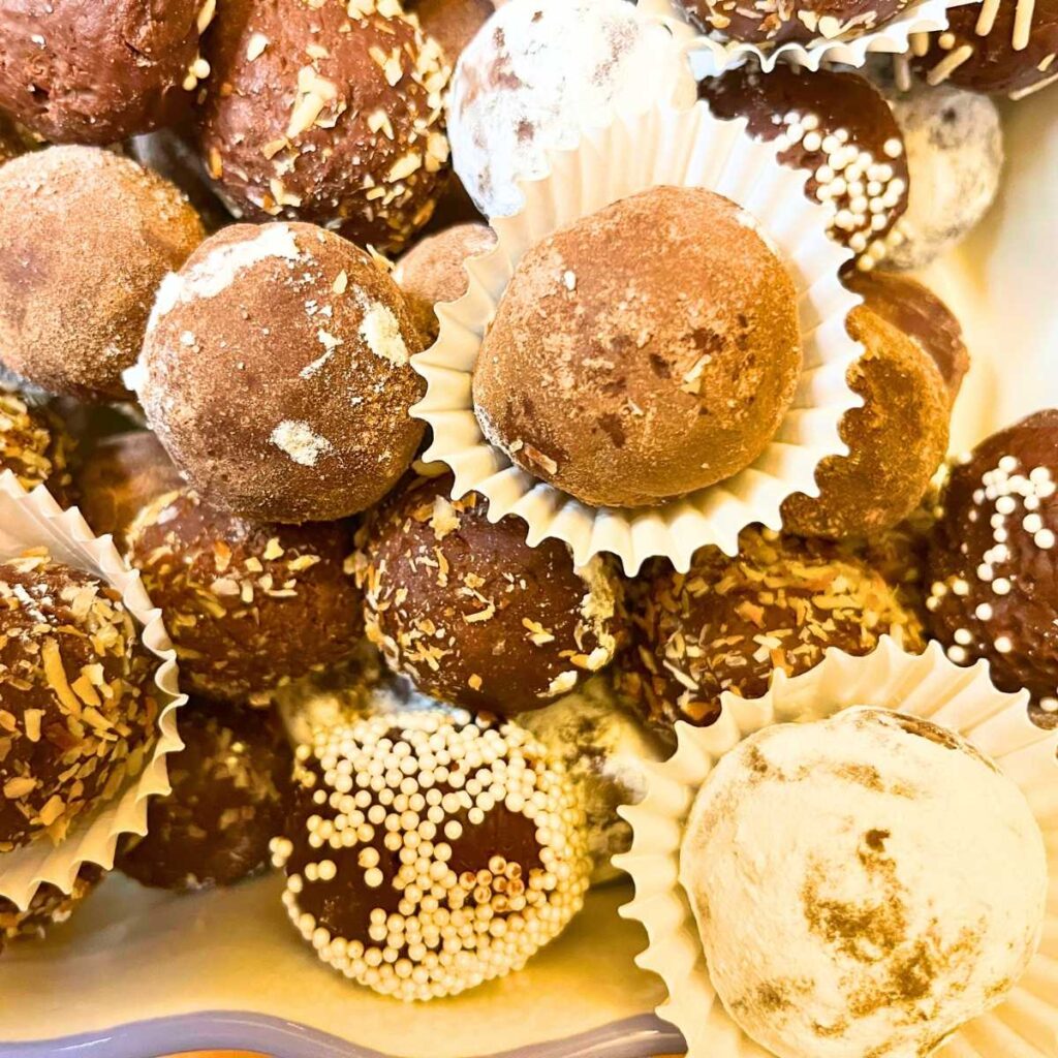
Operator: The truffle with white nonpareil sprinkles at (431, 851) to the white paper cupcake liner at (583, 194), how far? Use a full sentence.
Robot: The truffle with white nonpareil sprinkles at (431, 851) and the white paper cupcake liner at (583, 194) are 6.5 cm apart.
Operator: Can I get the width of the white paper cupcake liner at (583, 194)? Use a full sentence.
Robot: A grasp on the white paper cupcake liner at (583, 194) requires a jaw opening of about 4.2 cm.
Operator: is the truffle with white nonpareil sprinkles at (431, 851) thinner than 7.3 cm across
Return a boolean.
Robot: true
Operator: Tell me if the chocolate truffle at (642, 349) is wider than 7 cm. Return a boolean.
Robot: false
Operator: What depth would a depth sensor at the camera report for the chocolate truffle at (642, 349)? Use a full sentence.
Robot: The z-distance from the camera to the chocolate truffle at (642, 349) is 12.5 cm.
